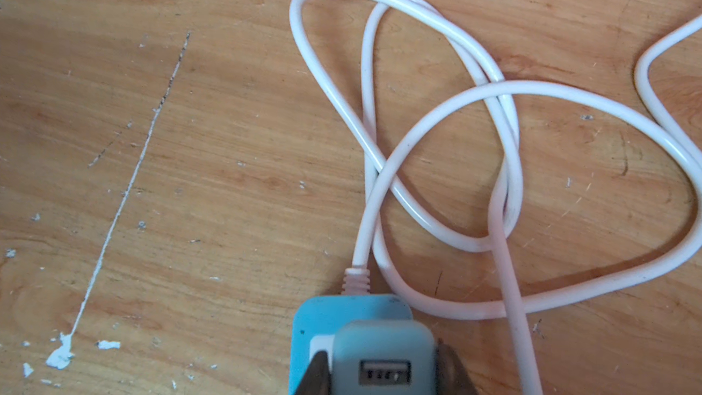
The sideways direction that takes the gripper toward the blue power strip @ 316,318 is left.
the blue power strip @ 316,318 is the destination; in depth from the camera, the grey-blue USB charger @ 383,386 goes farther
